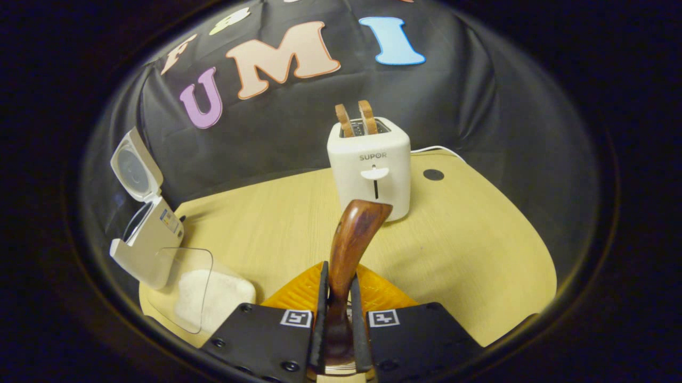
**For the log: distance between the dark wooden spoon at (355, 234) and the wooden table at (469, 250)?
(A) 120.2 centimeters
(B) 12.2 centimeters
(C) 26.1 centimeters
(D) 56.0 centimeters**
(C) 26.1 centimeters

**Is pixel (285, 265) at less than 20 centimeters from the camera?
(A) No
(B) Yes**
(A) No

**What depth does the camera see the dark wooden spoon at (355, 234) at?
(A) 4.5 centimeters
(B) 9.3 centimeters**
(B) 9.3 centimeters

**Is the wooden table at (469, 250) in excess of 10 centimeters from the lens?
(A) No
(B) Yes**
(B) Yes

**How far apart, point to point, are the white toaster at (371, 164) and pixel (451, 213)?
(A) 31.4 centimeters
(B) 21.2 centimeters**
(B) 21.2 centimeters

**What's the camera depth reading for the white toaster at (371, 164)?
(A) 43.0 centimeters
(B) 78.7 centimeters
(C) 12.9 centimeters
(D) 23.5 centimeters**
(D) 23.5 centimeters

